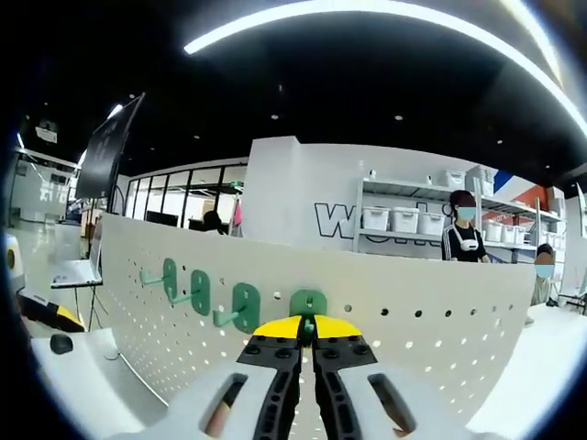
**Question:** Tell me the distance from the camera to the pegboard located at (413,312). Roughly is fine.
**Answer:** 0.11 m

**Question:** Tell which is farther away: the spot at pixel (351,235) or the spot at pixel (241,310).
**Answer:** The spot at pixel (351,235)

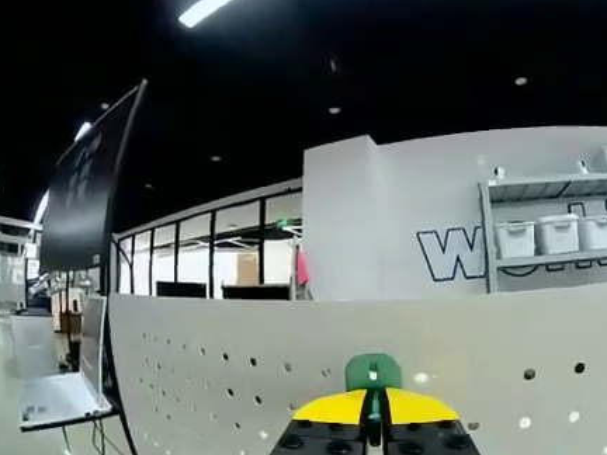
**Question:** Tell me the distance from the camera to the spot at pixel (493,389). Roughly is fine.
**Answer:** 0.10 m

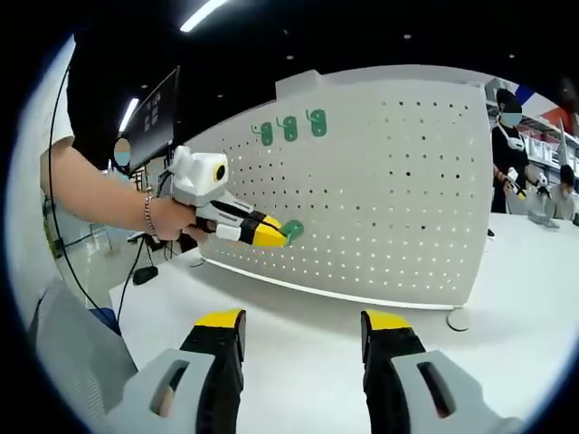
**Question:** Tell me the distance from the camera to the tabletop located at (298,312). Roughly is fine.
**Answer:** 0.32 m

